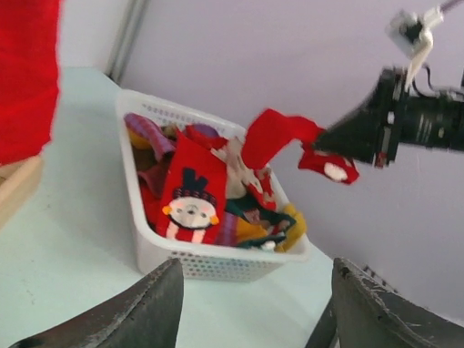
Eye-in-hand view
Input: How should I move, left or right, to get my gripper in line with the sock at (5, 29)?
Output: Should be left.
Input: how far forward along the approach axis is the sock at (5, 29) relative to the finger tips
Output: Around 6.4 inches to go.
